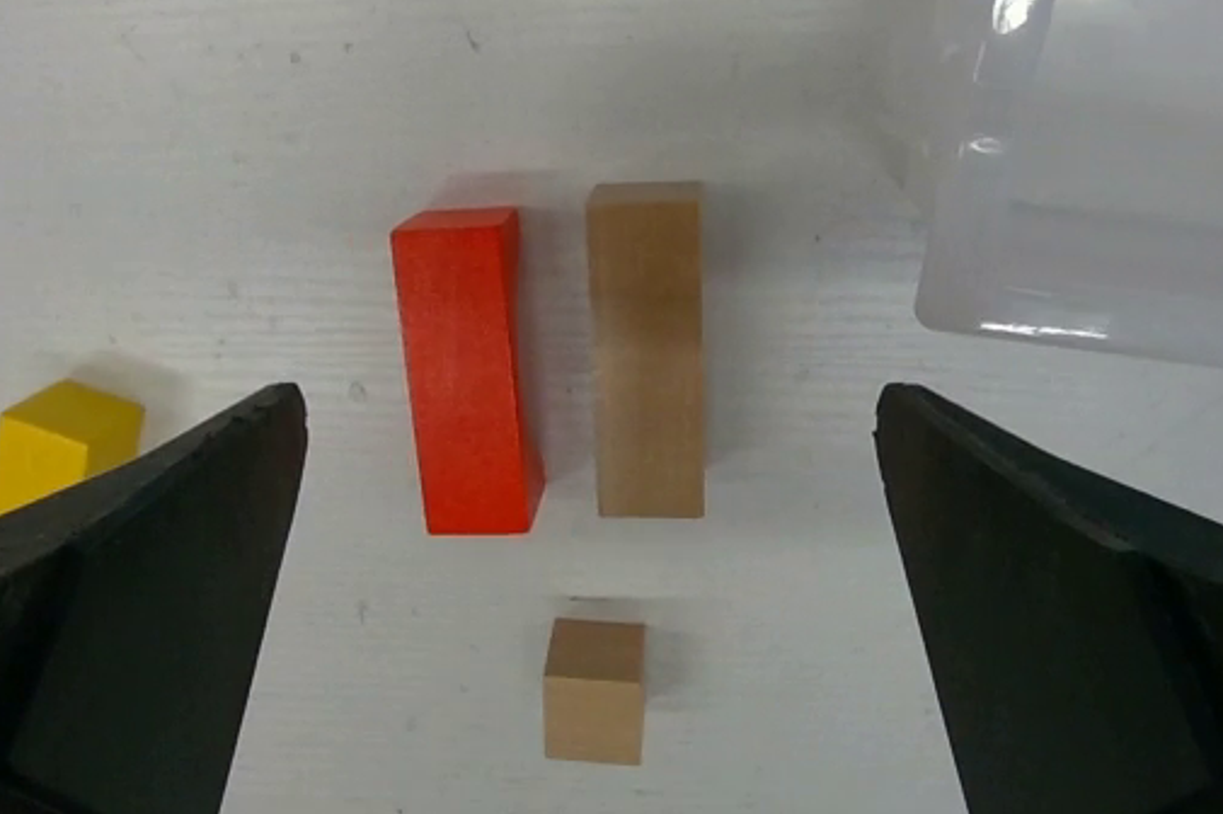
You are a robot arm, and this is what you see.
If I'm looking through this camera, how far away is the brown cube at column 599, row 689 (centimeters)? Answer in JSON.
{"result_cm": 23.5}
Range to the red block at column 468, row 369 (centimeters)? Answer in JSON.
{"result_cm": 21.4}
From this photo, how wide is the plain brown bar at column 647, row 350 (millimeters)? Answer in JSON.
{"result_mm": 24}
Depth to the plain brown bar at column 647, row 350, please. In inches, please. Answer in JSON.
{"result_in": 8.3}
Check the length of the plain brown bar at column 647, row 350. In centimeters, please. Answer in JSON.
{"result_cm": 7.6}
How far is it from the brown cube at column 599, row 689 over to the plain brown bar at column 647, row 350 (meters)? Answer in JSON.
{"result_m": 0.090}
